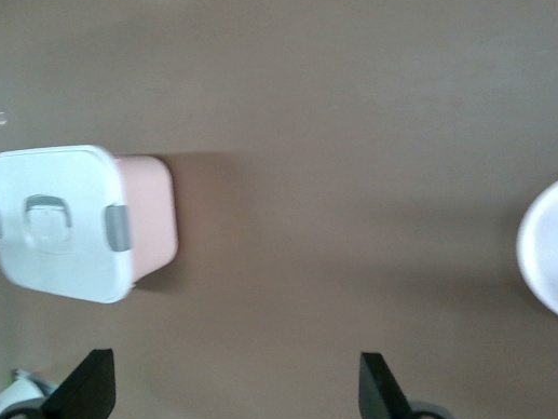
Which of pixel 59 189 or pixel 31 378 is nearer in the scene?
pixel 59 189

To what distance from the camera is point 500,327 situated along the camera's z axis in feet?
1.685

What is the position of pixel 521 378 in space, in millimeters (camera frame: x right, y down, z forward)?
(295, 206, 511)

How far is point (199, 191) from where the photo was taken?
69.4 cm

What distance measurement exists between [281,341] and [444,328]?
9.81 inches

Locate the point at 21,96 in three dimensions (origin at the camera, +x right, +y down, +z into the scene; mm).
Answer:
(-555, -243, 877)

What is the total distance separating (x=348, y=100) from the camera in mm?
556

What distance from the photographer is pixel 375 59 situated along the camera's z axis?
1.744 ft

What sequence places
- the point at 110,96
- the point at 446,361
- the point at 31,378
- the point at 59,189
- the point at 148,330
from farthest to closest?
the point at 31,378, the point at 148,330, the point at 110,96, the point at 59,189, the point at 446,361

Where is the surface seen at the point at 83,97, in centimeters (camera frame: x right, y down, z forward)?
(-37.5, -21.4, 78.7)

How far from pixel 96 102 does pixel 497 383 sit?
78.6cm

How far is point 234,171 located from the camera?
656 mm

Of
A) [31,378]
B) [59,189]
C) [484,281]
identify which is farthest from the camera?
[31,378]

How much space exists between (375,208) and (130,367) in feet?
2.023

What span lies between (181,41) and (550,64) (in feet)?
1.668

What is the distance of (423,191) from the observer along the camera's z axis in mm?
530

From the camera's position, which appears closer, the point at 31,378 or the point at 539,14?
the point at 539,14

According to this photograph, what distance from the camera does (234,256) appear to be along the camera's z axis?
26.82 inches

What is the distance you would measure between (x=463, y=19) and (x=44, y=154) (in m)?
0.606

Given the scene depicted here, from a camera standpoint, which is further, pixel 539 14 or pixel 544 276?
pixel 544 276

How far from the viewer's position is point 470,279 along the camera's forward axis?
521 millimetres

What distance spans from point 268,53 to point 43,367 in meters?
0.928

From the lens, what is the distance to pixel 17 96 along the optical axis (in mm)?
883
